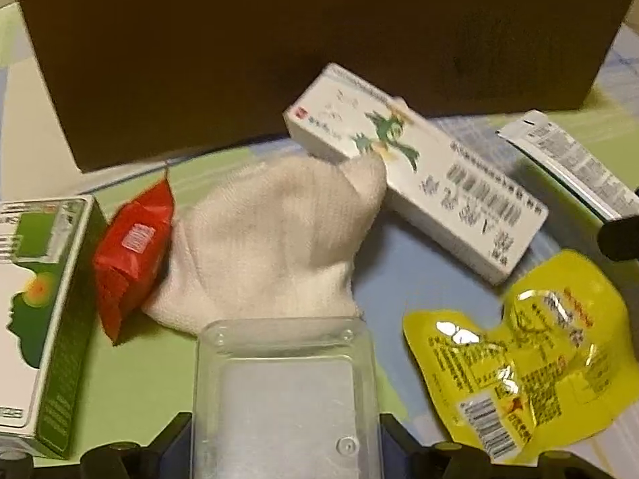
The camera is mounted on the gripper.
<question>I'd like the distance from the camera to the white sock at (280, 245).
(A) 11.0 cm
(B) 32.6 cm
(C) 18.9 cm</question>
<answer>C</answer>
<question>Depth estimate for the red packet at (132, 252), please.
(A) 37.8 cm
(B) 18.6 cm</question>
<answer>B</answer>
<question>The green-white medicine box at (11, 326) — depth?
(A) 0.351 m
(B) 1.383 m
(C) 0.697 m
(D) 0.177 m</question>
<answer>D</answer>
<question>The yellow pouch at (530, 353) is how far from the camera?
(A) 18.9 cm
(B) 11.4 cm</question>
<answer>A</answer>
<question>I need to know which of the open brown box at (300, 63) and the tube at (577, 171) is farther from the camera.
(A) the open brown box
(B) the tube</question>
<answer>A</answer>
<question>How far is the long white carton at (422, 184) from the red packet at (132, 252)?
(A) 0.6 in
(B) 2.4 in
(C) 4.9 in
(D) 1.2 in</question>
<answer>C</answer>
